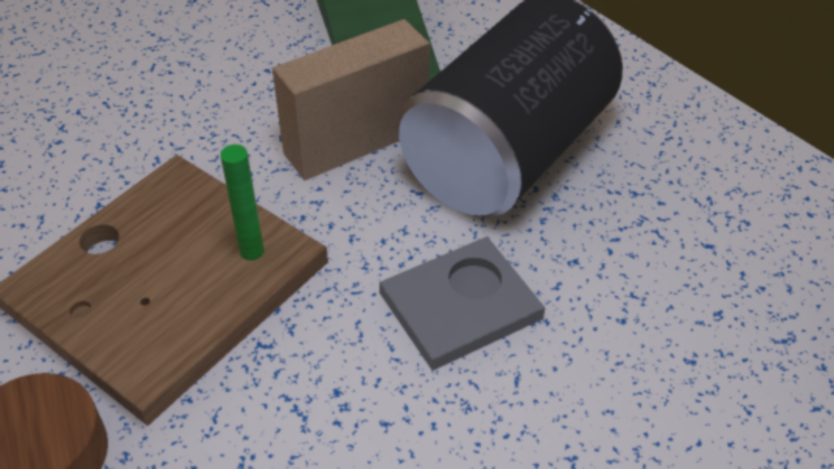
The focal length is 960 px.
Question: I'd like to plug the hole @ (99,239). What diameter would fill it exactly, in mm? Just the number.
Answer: 19

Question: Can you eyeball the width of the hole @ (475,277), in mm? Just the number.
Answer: 26

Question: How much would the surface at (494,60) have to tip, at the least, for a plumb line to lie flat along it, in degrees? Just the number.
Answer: 85

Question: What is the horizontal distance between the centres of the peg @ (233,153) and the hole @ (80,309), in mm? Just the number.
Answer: 83

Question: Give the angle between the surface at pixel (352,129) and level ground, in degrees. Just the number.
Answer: 90

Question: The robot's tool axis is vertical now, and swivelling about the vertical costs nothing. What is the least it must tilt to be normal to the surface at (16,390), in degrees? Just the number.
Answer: 0

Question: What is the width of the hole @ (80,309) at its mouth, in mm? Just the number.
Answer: 10

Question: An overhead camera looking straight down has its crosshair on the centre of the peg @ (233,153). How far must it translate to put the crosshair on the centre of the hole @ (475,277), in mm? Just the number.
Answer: 109

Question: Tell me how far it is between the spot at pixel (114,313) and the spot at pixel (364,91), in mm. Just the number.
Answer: 166

